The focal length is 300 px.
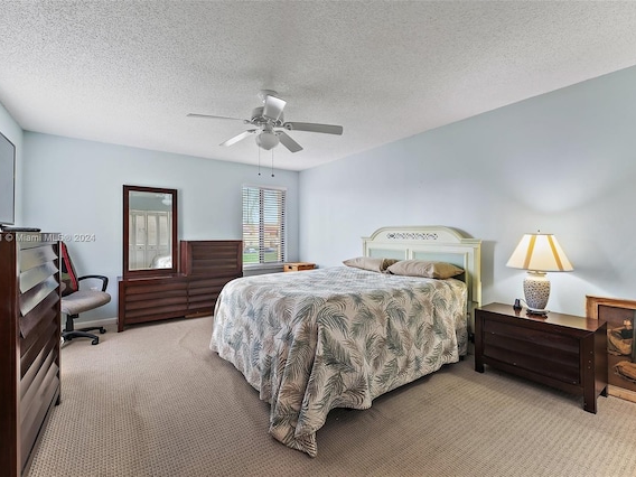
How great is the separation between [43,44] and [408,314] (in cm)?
331

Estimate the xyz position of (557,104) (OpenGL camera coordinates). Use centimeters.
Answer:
(216, 121, -281)

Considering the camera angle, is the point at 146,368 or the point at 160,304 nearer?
the point at 146,368

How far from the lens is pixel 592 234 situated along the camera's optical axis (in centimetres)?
264

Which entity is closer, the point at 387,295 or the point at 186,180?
the point at 387,295

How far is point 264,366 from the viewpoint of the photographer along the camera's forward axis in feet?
7.31

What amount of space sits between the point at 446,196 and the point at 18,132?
16.8 feet

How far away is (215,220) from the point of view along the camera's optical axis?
5.15m

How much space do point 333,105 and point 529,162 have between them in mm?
1992

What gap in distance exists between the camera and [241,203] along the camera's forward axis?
17.8 feet

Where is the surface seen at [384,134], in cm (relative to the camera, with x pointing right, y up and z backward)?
(87, 136, -402)

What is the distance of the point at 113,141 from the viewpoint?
13.6ft

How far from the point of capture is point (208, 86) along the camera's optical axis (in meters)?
2.62

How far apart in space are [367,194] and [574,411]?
3338 millimetres

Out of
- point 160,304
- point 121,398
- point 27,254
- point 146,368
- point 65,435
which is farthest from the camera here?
point 160,304

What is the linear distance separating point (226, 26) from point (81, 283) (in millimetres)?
3960

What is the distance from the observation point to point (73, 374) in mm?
2672

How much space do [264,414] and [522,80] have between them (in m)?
3.36

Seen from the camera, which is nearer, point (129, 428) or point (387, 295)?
point (129, 428)

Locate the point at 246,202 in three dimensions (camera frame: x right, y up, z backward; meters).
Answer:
(-1.32, 0.67, -5.56)

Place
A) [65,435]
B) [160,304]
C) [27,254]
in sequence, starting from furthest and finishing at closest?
1. [160,304]
2. [65,435]
3. [27,254]

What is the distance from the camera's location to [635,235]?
7.98 ft

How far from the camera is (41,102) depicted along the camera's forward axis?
2.90m
